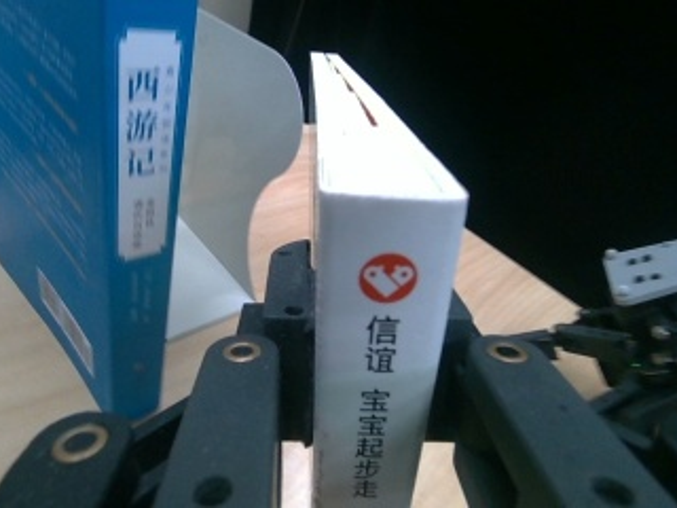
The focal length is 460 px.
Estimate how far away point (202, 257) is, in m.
0.37
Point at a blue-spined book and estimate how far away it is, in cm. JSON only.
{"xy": [81, 64], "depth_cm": 14.2}
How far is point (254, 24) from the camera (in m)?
1.40
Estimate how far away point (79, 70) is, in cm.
14.4
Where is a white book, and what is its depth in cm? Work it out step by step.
Pixel: (390, 206)
Edge pixels: (317, 280), (450, 279)
Span in pixels = √((450 − 317)² + (280 − 279)²) = 133 px
Actual span ≈ 1.8 cm
Distance from the camera = focal length × actual span / span in pixels = 460 × 1.8 / 133 = 6.2 cm
